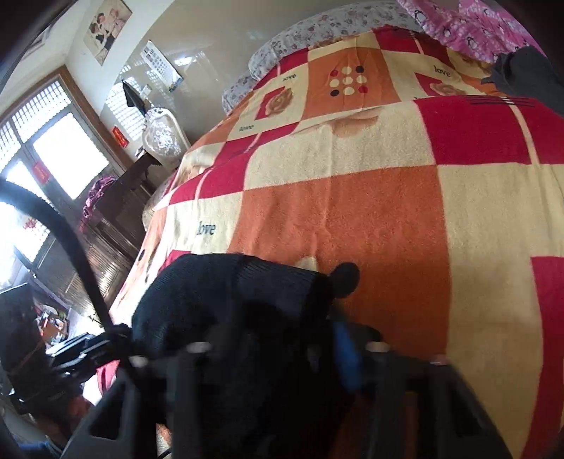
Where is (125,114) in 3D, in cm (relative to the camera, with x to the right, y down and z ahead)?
(-164.0, -141.5, 146.6)

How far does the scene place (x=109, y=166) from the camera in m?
1.785

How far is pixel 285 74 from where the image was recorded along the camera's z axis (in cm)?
60.4

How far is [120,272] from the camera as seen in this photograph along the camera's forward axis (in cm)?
193.9

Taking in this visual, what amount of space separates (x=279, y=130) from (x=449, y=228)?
18.72 inches

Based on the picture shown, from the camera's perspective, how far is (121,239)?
6.174 ft

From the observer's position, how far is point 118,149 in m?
1.782

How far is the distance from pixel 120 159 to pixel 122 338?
2.713 metres

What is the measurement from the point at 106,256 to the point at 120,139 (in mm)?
1320

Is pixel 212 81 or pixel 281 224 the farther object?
pixel 212 81

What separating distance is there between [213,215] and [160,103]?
5.639ft

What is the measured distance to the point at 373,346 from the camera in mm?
77

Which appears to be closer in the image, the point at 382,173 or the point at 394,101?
the point at 382,173

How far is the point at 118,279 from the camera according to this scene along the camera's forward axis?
1925 millimetres

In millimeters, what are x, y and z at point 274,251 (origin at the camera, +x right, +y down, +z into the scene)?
(-10, 1, 235)

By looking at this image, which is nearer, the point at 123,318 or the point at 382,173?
the point at 382,173

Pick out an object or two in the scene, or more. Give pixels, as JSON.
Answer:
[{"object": "window", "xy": [53, 158]}]

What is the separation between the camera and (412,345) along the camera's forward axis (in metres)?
0.112
